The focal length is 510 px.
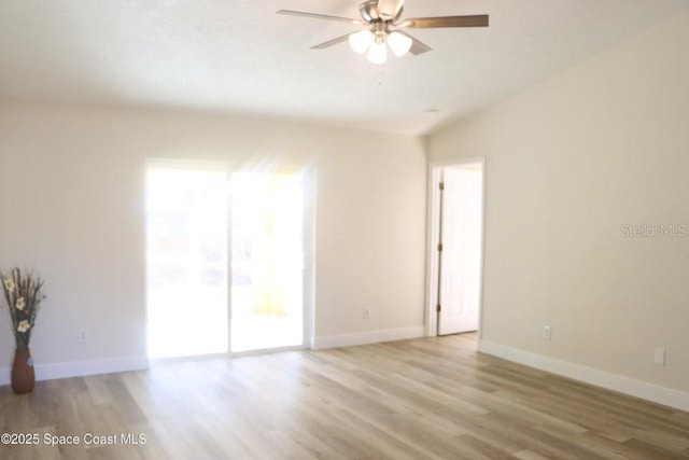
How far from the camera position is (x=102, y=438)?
3355 millimetres

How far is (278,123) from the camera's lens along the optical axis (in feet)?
18.2

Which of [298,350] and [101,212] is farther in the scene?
[298,350]

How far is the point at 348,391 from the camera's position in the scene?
4.35 metres

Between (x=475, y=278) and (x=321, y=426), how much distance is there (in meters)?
3.88

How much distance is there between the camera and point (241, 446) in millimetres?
3256

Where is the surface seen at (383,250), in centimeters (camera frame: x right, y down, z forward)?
(48, 25, 623)

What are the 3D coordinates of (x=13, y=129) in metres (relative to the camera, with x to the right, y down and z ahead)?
(-2.82, -0.85, 4.39)

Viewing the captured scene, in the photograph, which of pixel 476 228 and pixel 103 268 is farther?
pixel 476 228

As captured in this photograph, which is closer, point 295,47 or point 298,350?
point 295,47

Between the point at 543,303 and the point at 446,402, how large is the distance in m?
1.66

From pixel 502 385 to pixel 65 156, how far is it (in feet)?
14.4

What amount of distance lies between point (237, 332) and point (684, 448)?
4033 mm

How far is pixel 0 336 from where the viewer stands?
439 centimetres

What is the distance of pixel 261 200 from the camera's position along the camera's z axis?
558 centimetres

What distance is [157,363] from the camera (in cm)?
507

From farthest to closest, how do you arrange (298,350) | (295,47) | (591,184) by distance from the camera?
(298,350) → (591,184) → (295,47)

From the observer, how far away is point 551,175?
16.5ft

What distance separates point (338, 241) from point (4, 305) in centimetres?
326

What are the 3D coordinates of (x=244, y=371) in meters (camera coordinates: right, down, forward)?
(-0.95, 1.35, 4.92)

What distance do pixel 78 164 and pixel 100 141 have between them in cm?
28

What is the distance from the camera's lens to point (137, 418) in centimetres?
370

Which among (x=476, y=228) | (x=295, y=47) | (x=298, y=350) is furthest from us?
(x=476, y=228)
